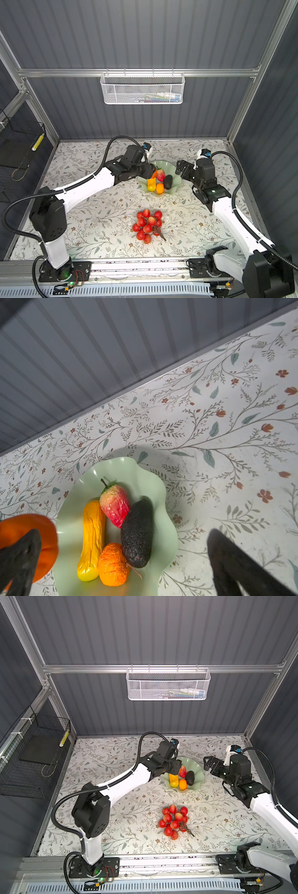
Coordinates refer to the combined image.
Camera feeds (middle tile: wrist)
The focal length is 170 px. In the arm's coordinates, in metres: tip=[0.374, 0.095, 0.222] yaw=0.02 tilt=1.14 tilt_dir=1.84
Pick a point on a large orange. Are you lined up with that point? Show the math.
Large orange: at (16, 530)
Where the gripper would land if lowered vertically: (190, 556)
Gap right in the image ≈ -0.145 m
Gap up in the image ≈ 0.019 m
Image right, in the arm's axes = (cos(yaw), sin(yaw)) = (cos(0.02), sin(0.02)) = (1.000, 0.020)
Image up, in the arm's axes = (-sin(yaw), cos(yaw)) = (-0.020, 1.000)
Move = gap right × image right + gap up × image up = -0.145 × (1.000, 0.020) + 0.019 × (-0.020, 1.000) = (-0.145, 0.016) m
New position = tip + move = (0.374, 0.095) + (-0.145, 0.016) = (0.229, 0.111) m
Distance to move = √((-0.145)² + 0.016²) = 0.146 m
Lined up (within 0.02 m)? 0.146 ≥ 0.02, so no
